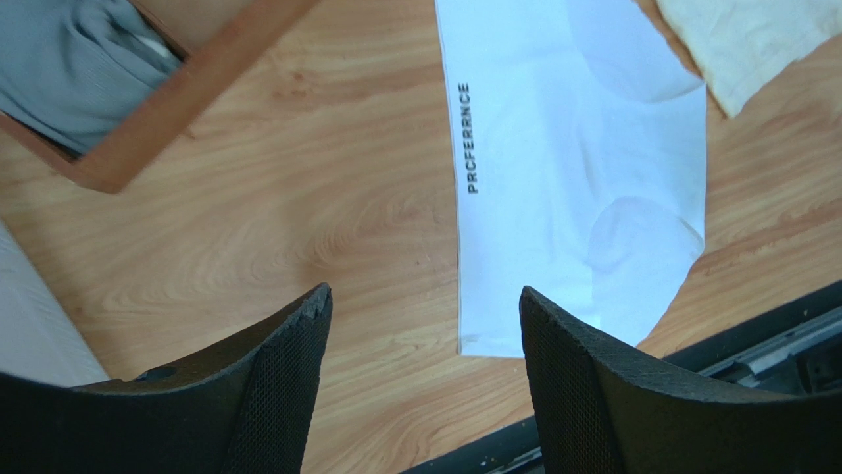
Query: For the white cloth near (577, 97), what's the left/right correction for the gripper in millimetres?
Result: right 117 millimetres
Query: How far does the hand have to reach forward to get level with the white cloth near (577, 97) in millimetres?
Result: 222 millimetres
